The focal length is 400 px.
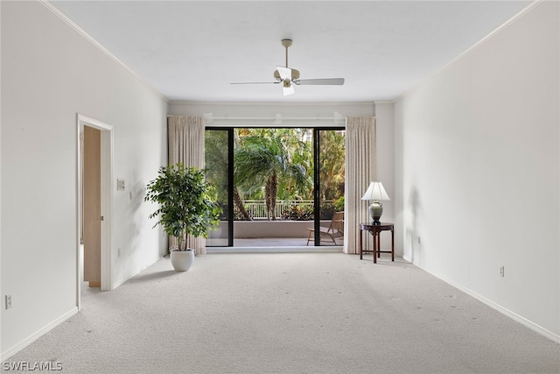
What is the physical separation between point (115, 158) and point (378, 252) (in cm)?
431

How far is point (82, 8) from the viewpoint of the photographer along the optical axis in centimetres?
340

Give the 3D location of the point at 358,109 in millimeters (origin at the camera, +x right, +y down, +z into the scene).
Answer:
(1419, -1395, 7285)

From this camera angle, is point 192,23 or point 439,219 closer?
point 192,23

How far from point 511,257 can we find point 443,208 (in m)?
1.49

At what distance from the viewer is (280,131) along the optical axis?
10.6m

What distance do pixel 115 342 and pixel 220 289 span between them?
168 cm

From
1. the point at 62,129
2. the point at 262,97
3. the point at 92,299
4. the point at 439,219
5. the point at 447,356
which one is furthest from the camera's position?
the point at 262,97

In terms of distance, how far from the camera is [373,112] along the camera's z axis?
728 cm

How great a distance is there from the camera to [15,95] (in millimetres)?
2967

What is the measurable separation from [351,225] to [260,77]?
3173mm

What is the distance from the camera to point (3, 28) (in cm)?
285

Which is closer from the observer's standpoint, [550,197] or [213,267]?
[550,197]

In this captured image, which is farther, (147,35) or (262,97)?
(262,97)

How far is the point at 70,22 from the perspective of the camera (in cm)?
368

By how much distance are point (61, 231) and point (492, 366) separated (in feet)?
11.8

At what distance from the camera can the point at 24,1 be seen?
121 inches

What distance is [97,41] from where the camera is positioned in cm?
417

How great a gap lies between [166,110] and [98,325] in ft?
14.3

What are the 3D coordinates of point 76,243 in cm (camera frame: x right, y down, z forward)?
(-195, 54, 384)

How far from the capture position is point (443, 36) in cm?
404

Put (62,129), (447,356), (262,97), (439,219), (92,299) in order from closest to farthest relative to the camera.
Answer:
(447,356), (62,129), (92,299), (439,219), (262,97)

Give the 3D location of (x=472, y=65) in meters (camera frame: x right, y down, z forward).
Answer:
(2.11, -1.33, 4.39)
